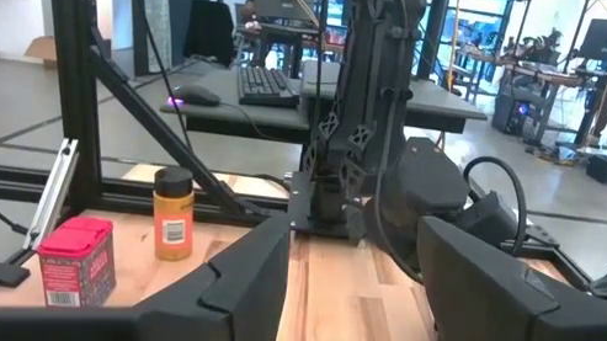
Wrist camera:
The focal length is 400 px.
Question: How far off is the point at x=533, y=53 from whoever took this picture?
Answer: Around 441.7 centimetres.

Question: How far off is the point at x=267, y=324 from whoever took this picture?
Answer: Around 8.3 centimetres.

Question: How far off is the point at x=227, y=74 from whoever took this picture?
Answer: Around 136.4 centimetres.

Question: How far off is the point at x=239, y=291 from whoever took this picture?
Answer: Around 6.6 centimetres.

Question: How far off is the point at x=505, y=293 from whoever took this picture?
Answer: Around 6.3 centimetres.

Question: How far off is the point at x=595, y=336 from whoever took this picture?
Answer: Around 4.5 centimetres.

